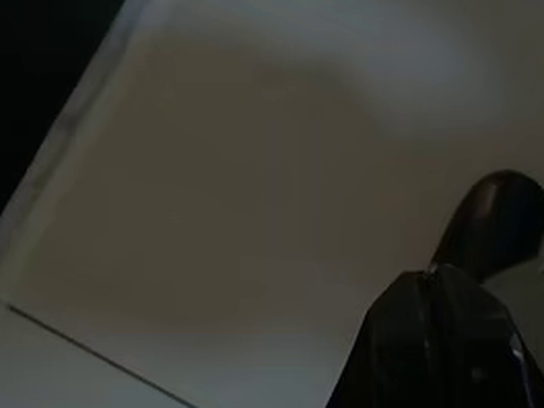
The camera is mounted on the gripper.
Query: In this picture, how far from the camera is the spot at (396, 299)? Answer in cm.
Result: 9.6
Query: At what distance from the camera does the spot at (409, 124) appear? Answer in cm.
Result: 63.8
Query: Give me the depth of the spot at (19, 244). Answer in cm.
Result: 66.9
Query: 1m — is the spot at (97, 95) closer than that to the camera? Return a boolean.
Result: true
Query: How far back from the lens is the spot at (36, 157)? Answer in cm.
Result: 66.0
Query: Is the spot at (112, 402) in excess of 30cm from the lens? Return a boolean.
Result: true
